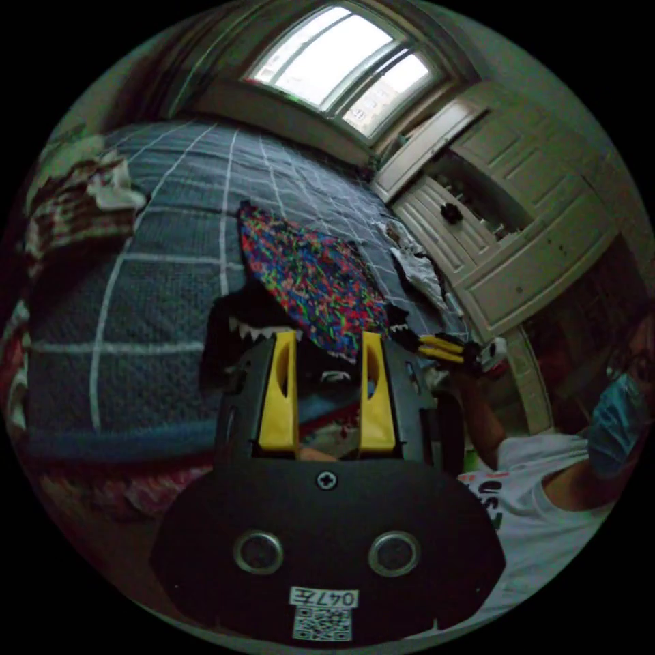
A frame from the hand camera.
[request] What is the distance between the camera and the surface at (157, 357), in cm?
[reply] The camera is 20.6 cm from the surface at (157, 357).
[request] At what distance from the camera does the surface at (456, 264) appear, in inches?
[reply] 58.5 in or so.
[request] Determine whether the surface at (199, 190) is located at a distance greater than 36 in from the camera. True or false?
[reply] False
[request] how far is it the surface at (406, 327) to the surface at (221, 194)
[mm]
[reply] That's roughly 806 mm.
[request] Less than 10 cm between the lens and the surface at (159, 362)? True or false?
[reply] False
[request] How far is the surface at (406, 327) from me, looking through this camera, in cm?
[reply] Somewhere near 70.8 cm.
